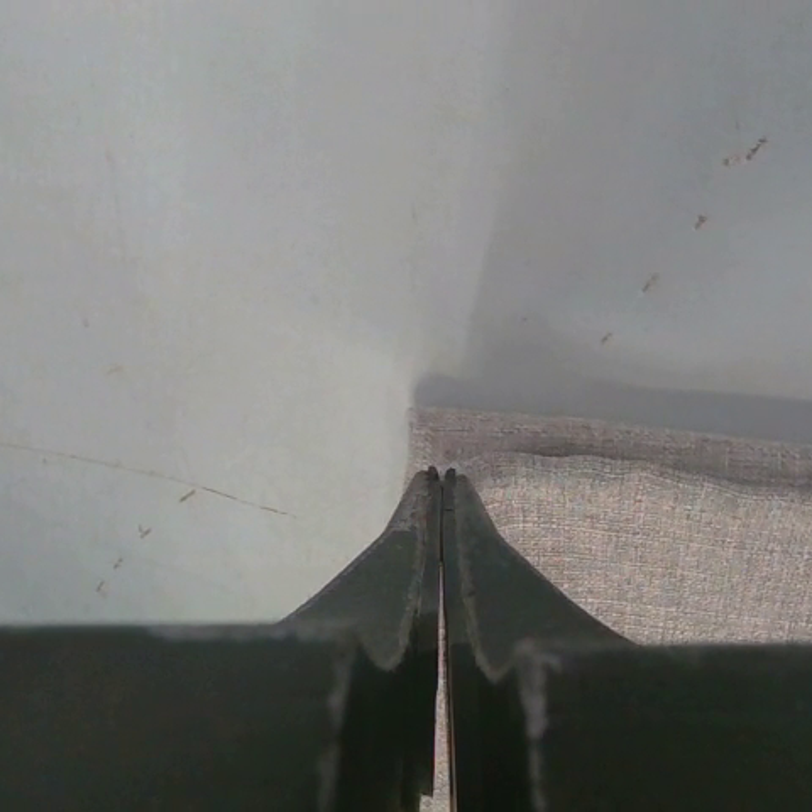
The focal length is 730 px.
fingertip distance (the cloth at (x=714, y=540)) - 6.3 centimeters.
